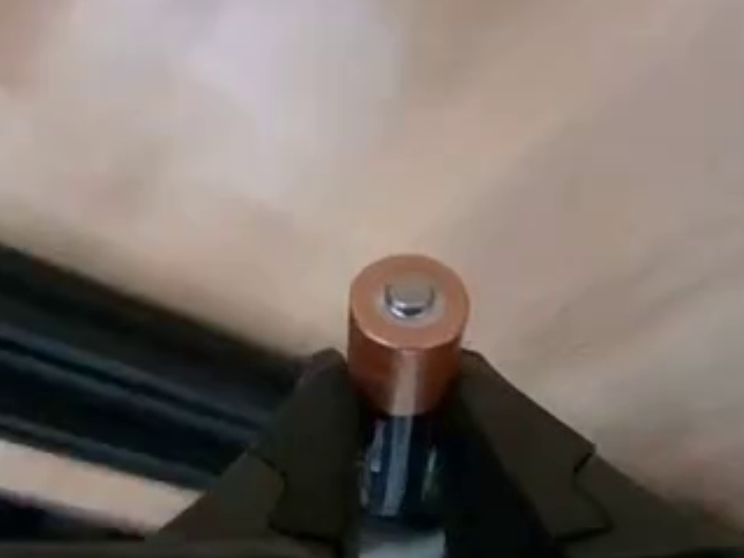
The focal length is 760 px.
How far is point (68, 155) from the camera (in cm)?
15.8
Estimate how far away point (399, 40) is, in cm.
13.0
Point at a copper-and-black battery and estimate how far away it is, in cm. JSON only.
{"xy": [411, 304], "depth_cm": 8.5}
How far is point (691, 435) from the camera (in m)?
0.24
